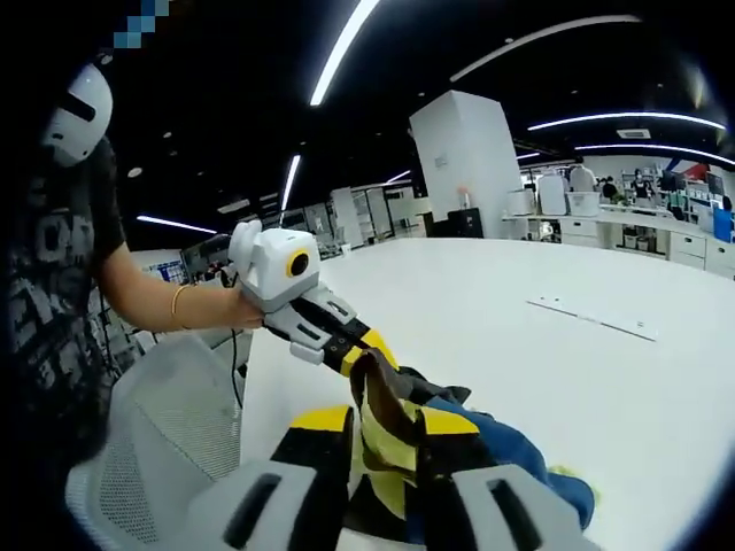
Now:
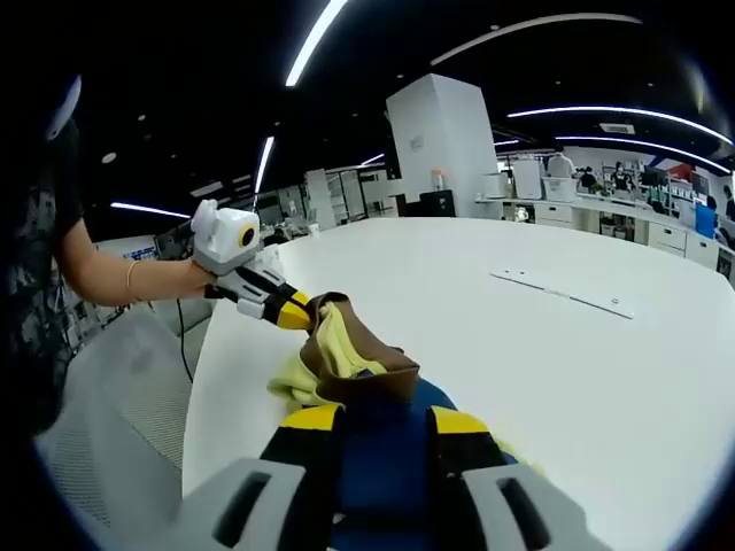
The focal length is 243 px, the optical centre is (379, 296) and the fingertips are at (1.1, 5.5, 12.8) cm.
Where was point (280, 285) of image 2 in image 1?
[348, 322]
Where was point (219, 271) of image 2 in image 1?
[267, 308]
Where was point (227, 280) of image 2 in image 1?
[278, 319]
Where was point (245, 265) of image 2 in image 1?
[302, 296]
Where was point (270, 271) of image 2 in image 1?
[336, 302]
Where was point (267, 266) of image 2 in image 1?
[332, 296]
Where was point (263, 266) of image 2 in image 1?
[328, 296]
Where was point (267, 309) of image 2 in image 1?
[326, 357]
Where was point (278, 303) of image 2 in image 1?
[341, 349]
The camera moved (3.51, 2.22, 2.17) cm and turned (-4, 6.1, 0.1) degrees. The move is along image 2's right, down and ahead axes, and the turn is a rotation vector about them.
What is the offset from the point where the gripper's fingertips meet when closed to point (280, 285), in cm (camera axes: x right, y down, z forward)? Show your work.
Match in image 1: (348, 322)
Lens distortion: too large to triangulate
Depth ≈ 27.5 cm
Right of the camera ≈ -11.9 cm
Down from the camera ≈ -1.3 cm
Offset = (right, down, depth) - fingertips = (-11.9, -1.3, 27.5) - (1.1, 5.5, 12.8) = (-13.0, -6.8, 14.7) cm
Would closing now pinch that exact spot? no
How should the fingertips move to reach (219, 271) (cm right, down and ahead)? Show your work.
Match in image 1: (267, 308)
Lens distortion: too large to triangulate
Depth ≈ 22.0 cm
Right of the camera ≈ -17.3 cm
Down from the camera ≈ -2.7 cm
Offset = (right, down, depth) - fingertips = (-17.3, -2.7, 22.0) - (1.1, 5.5, 12.8) = (-18.4, -8.2, 9.2) cm
Would closing now pinch that exact spot? no
